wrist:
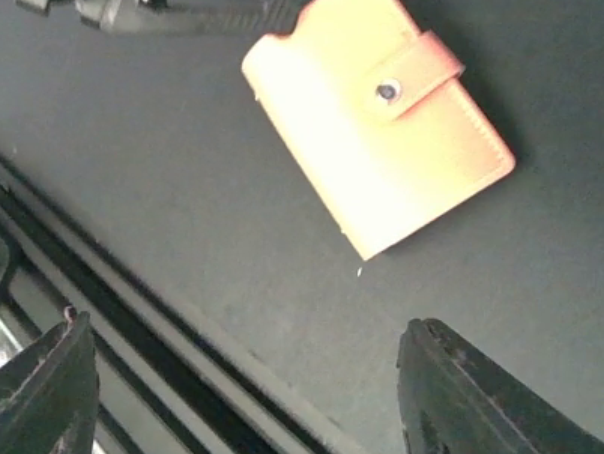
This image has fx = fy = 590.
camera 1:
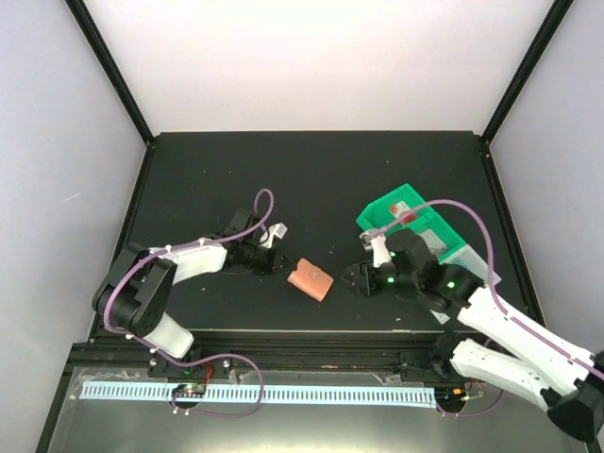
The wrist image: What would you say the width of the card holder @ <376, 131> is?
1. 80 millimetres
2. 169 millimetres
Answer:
1
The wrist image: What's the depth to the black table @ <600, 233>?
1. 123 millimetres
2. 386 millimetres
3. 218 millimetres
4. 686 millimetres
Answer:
3
